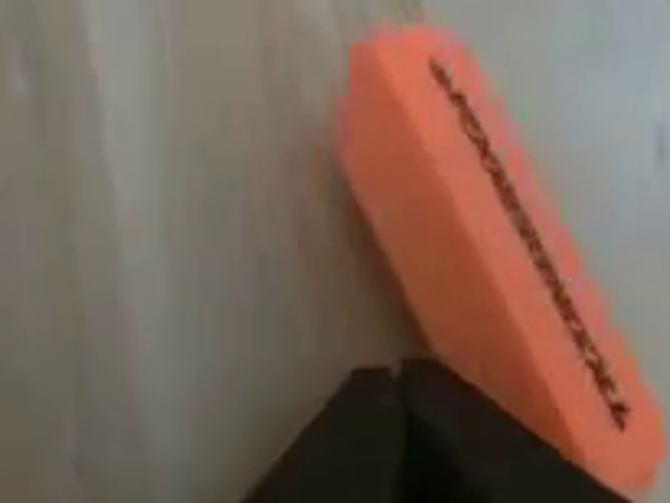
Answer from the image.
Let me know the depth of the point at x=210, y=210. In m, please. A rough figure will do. ~0.12 m.
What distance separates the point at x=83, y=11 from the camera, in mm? ~117 mm.
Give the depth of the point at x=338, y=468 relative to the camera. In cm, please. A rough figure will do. ~8 cm.
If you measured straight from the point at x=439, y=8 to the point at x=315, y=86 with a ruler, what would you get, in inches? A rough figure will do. ~1 in.
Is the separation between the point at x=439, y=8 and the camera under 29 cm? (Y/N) Y.
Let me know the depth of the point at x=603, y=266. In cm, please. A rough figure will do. ~13 cm.
